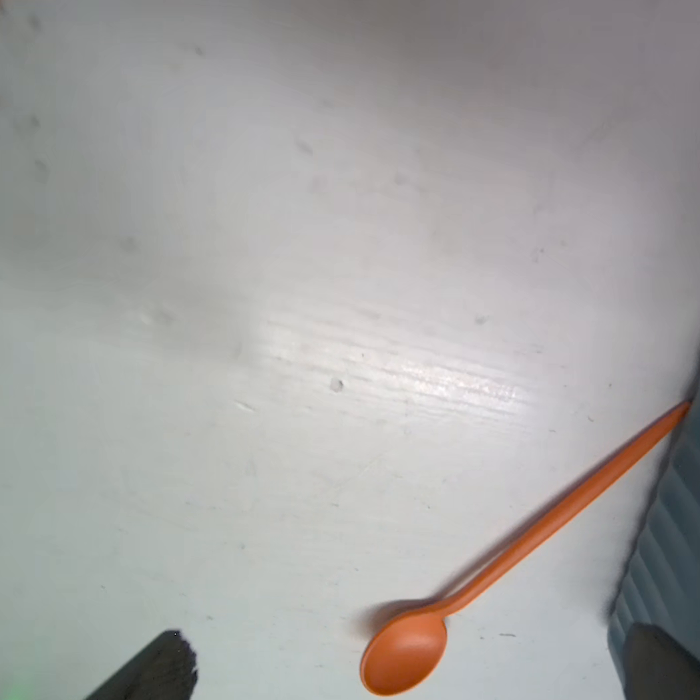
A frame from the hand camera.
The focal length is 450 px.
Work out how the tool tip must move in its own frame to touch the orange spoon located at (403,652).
5 mm left; 111 mm down; 77 mm forward
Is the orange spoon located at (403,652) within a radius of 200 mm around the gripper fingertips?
Yes
